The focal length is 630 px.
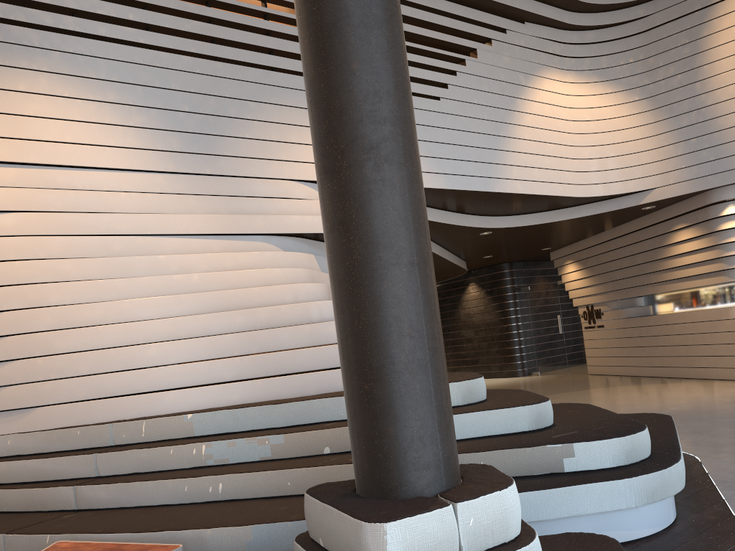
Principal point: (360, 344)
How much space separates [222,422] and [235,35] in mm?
3699

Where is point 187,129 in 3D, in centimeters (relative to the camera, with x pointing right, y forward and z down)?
(-149, 547, -185)

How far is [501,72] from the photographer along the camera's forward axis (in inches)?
316

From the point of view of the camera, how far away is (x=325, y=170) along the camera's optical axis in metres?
2.16

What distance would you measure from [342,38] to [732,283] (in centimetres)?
934

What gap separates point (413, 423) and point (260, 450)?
2.22 meters

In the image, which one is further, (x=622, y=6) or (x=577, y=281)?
(x=577, y=281)

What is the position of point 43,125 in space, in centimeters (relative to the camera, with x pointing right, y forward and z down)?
(-240, 479, -166)

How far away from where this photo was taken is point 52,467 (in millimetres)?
4397

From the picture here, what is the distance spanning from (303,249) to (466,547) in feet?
15.1

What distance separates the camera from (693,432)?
601 centimetres

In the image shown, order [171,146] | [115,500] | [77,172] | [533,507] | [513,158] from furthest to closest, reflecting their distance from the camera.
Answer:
[513,158] > [171,146] > [77,172] > [115,500] > [533,507]

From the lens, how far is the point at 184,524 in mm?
3477

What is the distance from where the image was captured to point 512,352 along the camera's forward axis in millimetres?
14827

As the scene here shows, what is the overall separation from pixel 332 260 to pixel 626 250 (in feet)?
33.3

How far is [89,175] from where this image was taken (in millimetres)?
4977

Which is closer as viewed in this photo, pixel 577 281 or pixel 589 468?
pixel 589 468

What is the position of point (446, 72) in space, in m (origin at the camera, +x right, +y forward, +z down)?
(1.03, 7.56, -3.25)

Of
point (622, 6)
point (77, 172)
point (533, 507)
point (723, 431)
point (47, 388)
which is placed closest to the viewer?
point (533, 507)

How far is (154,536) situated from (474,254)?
394 inches

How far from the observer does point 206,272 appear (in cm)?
518

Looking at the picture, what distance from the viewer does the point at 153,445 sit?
4268 mm

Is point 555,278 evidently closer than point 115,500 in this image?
No
